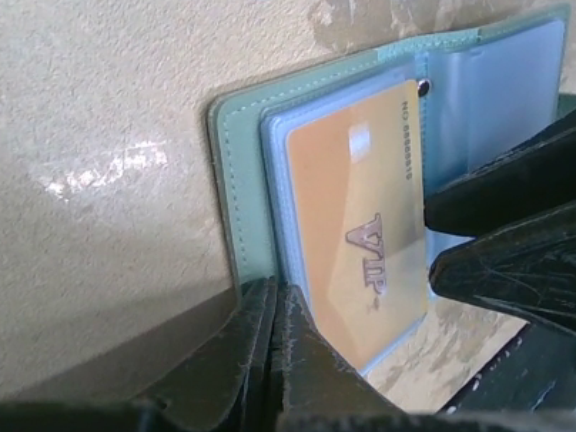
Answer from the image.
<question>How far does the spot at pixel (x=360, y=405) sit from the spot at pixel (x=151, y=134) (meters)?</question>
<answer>Approximately 0.073 m</answer>
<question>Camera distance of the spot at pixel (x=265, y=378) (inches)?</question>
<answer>Approximately 3.4 in</answer>
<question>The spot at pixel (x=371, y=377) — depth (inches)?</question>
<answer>Approximately 8.3 in</answer>
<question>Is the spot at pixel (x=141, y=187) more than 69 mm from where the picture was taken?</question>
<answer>Yes</answer>
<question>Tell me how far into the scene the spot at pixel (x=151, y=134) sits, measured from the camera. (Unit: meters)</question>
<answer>Approximately 0.119 m</answer>
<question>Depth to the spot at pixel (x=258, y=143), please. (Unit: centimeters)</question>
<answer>Approximately 13.3 cm</answer>
